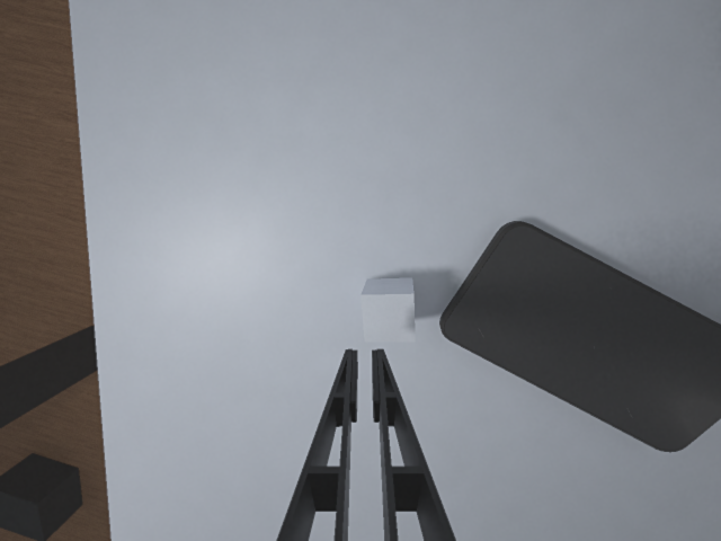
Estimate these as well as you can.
- deeper of the point at [395, 143] and the point at [445, 505]: The point at [445, 505]
- lens-to-phone @ [590, 337] distance: 15 cm
- the point at [95, 228] vs the point at [174, 90] closest: The point at [174, 90]
- deeper object, the point at [364, 466] vs the point at [115, 466]: The point at [115, 466]
- est. distance the point at [115, 466] to the phone @ [590, 337]: 37 cm
- depth to the point at [124, 14]: 15 cm
- the point at [445, 505] distance from the point at [174, 90]: 31 cm
- the point at [124, 14]–the point at [395, 143] distance: 15 cm
